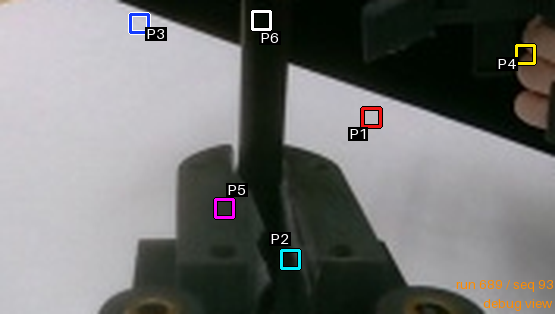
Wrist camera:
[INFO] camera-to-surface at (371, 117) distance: 52.3 cm
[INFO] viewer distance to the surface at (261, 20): 8.8 cm
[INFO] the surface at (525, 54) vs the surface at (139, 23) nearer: the surface at (525, 54)
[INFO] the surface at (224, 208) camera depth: 8.7 cm
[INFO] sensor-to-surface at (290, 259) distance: 8.6 cm
